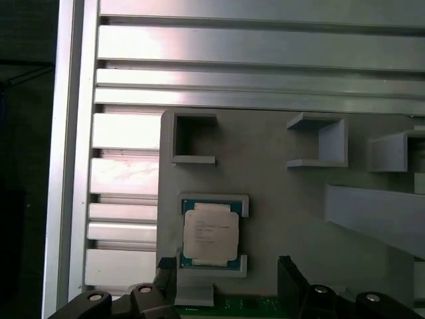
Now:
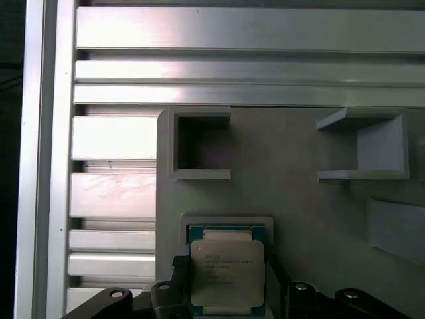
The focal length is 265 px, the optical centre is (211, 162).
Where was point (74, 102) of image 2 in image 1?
[95, 101]
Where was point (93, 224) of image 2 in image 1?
[107, 199]
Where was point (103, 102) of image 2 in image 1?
[118, 102]
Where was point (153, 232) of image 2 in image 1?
[155, 206]
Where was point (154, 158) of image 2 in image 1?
[157, 148]
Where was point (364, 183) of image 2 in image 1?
[323, 172]
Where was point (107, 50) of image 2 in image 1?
[122, 61]
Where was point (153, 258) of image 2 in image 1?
[154, 227]
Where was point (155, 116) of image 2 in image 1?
[159, 115]
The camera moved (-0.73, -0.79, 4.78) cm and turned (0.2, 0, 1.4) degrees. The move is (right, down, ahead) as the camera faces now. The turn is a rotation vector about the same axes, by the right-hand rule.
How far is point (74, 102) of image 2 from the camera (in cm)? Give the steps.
Match in image 1: (95, 101)
Lens distortion: small
With the camera's turn undone = (95, 101) rotated by (-0.2, 0, -1.4) degrees = (94, 105)
Parallax in x = 94 - 74 = 20 px
Pixels from centre = 94 - 211 = -117 px
Depth = (focal length × move right - pixels from centre × move ahead) / parallax = (265 × (-0.73) - (-117) × 4.78) / 20 = (-193.45 - (-559.26)) / 20 = 365.81 / 20 = 18.3 cm
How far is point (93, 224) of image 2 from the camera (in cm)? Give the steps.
Match in image 1: (107, 199)
Lens distortion: small
With the camera's turn undone = (107, 199) rotated by (-0.2, 0, -1.4) degrees = (108, 202)
Parallax in y = 202 - 224 = -22 px
Pixels from centre = 202 - 162 = 40 px
Depth = (focal length × move down - pixels from centre × move ahead) / parallax = (265 × (-0.79) - 40 × 4.78) / (-22) = (-209.35 - 191.2) / (-22) = -400.55 / (-22) = 18.2 cm
